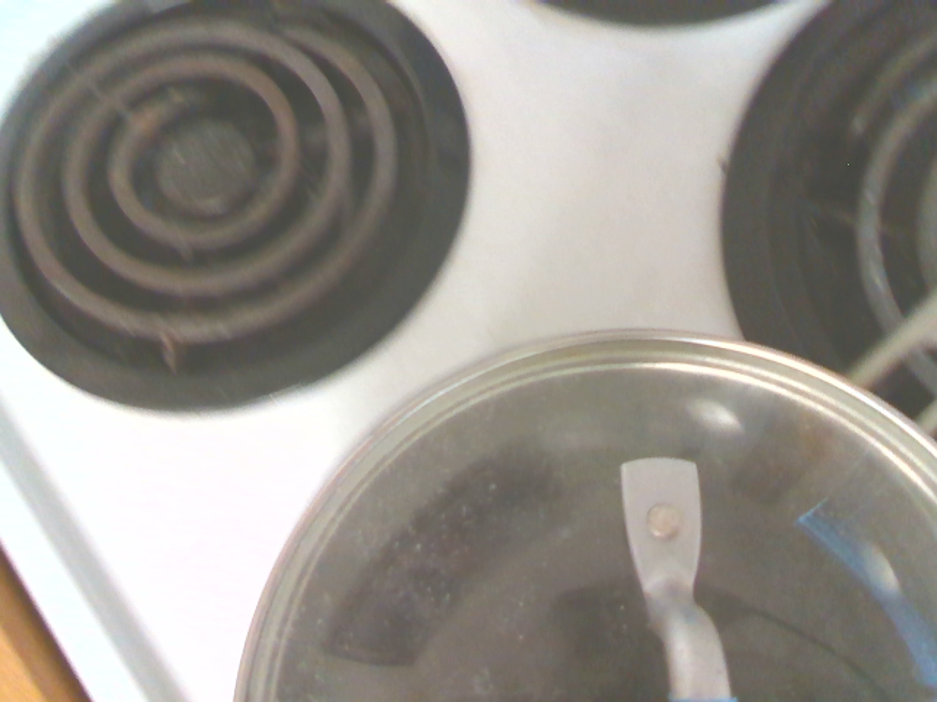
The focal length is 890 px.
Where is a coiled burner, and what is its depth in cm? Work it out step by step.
Position in the image: (232, 176)
Edge pixels: (12, 206), (462, 200)
Size in pixels = sqrt((462 - 12)^2 + (206 - 200)^2) = 450 px
True size: about 16.1 cm
Depth = focal length * true size / size in pixels = 890 * 16.1 / 450 = 31.8 cm
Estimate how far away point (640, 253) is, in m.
0.308
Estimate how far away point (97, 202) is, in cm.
31.9
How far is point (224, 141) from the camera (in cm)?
32.3
